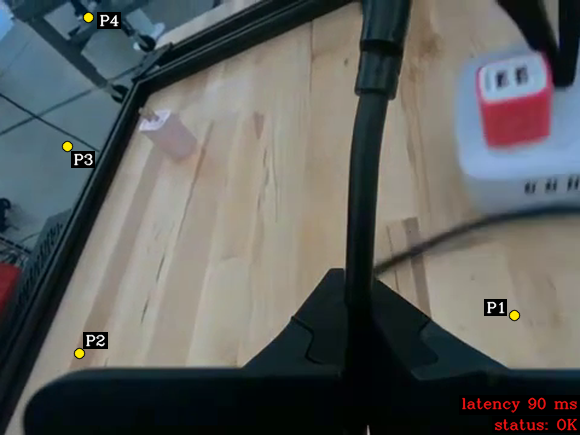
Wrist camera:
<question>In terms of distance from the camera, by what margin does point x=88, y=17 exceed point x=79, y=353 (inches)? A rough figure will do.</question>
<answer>85</answer>
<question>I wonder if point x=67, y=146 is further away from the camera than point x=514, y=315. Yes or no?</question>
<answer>Yes.</answer>
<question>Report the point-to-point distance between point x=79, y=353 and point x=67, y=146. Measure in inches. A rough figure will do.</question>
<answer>102</answer>
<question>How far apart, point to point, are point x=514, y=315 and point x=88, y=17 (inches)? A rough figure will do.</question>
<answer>118</answer>
